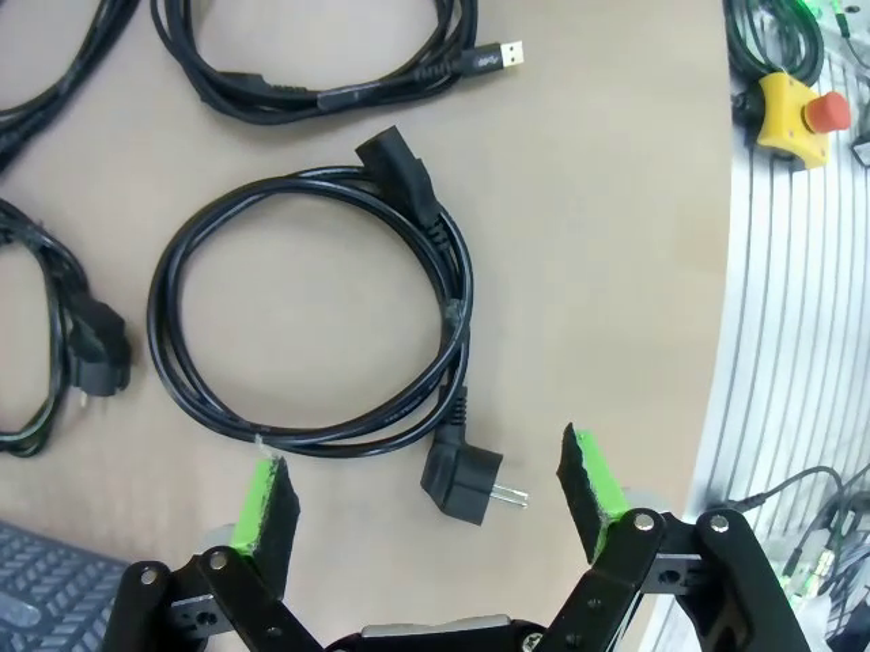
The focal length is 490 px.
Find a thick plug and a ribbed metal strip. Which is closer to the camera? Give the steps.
Thick plug: at (460, 472), depth ≈ 22.6 cm
Ribbed metal strip: at (790, 394), depth ≈ 43.1 cm
Compare the depths: 22.6 < 43.1
Answer: thick plug
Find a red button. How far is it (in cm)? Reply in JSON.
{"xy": [825, 114], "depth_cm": 30.9}
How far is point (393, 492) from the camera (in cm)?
25.1
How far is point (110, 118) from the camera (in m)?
0.21
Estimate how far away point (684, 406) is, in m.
0.26
